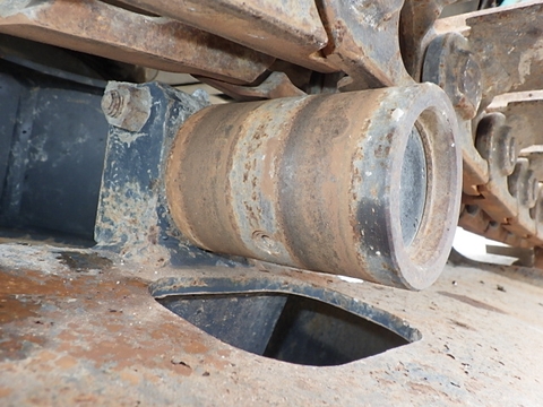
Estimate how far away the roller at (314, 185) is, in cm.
30.2
